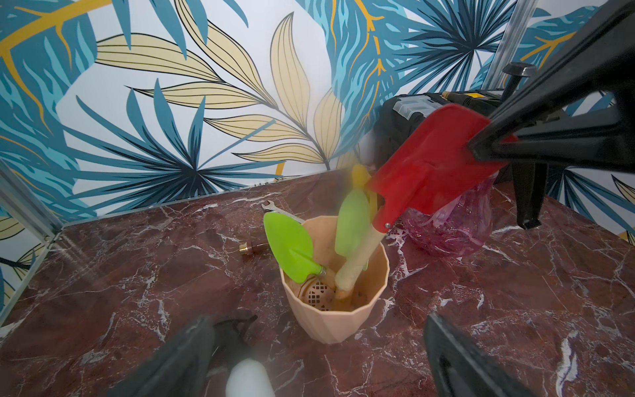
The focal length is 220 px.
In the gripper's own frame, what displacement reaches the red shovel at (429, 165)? 3.3 inches to the right / 1.3 inches up / 3.8 inches forward
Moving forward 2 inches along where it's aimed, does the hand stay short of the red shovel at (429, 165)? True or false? true
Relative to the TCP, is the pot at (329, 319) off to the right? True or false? true
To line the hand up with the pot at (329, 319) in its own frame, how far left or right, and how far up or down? 0.5 inches to the right / 4.9 inches down
